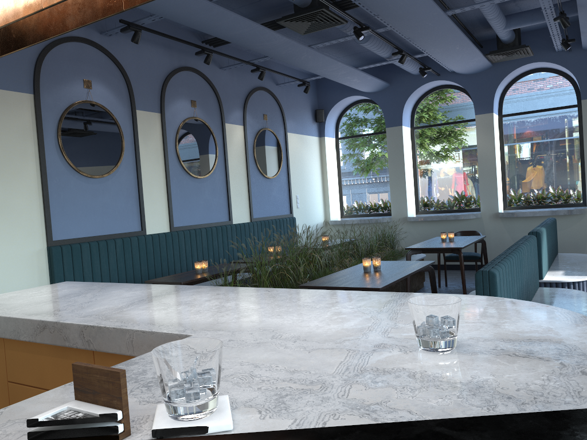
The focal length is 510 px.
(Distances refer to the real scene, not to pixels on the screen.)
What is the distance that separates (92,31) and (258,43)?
190 cm

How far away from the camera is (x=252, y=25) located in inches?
226

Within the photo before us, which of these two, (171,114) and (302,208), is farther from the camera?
(302,208)

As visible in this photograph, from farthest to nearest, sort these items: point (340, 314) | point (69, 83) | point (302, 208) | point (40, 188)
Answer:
point (302, 208)
point (69, 83)
point (40, 188)
point (340, 314)

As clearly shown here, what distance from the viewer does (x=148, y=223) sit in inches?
248

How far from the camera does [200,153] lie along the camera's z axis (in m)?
7.15

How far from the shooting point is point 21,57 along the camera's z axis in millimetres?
4985

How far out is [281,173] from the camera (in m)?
8.97

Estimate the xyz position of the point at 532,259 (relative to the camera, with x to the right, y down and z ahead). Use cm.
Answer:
(207, 34, 442)

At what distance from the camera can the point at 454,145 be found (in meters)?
9.42

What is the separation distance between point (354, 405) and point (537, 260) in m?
4.56

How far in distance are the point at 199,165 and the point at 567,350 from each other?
6483mm

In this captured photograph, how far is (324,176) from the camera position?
33.8 ft

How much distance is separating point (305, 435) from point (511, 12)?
7.85 m

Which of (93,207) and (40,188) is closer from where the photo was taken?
(40,188)

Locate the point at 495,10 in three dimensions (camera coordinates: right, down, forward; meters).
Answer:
(2.50, -2.60, 6.30)

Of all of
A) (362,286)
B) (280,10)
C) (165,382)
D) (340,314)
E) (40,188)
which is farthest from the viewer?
(280,10)

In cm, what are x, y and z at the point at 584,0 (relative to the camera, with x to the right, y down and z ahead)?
(322, -243, 562)

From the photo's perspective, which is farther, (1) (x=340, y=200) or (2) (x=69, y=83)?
(1) (x=340, y=200)

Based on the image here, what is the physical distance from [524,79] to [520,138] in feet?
3.33

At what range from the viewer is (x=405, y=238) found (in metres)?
9.51

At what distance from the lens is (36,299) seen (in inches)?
82.7

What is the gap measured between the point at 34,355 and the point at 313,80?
907 cm
